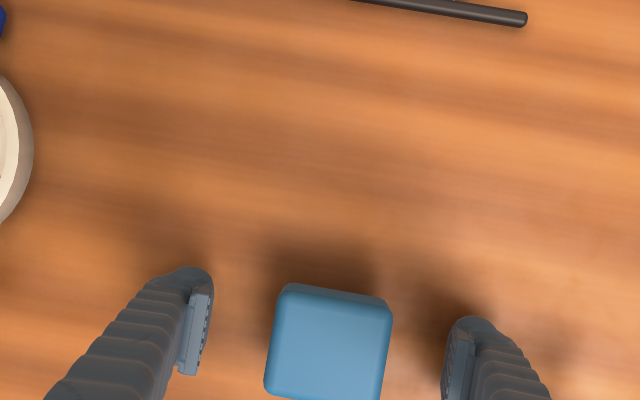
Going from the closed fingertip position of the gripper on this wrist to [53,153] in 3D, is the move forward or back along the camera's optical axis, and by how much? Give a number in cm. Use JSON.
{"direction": "forward", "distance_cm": 2.1}

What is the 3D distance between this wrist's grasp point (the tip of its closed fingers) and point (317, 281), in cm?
3.3

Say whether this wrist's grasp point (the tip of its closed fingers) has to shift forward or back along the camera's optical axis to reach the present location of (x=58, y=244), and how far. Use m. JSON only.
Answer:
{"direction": "forward", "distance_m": 0.022}

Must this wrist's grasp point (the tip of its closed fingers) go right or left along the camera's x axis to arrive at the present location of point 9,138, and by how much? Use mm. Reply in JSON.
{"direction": "left", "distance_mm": 165}

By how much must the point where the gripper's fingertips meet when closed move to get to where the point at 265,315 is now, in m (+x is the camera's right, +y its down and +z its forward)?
(-0.033, -0.008, 0.019)

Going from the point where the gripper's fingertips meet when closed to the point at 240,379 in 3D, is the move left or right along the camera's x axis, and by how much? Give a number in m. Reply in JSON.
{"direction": "left", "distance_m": 0.047}

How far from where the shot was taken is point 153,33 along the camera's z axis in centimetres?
31.5

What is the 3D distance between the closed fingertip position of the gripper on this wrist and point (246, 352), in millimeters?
49

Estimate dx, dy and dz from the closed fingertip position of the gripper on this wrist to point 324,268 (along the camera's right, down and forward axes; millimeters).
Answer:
(-1, -34, 18)

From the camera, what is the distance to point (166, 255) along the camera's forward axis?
31.5 centimetres

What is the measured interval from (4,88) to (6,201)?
6.0 cm

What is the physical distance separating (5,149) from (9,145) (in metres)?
0.018

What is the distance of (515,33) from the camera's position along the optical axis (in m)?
0.309

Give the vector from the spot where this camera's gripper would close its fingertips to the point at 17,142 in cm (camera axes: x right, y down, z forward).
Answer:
(-16.1, -10.1, 0.7)

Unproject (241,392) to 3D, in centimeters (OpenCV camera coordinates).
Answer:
(-4.3, 10.4, 31.4)

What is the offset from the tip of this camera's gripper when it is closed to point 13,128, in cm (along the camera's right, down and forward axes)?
(-16.3, -10.8, 0.6)

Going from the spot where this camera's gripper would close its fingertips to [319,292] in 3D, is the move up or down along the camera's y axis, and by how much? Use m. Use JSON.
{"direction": "up", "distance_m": 0.027}

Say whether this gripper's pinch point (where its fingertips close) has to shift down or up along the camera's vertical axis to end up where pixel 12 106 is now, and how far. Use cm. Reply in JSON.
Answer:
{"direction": "up", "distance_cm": 12.0}

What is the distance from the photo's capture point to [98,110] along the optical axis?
0.315 metres
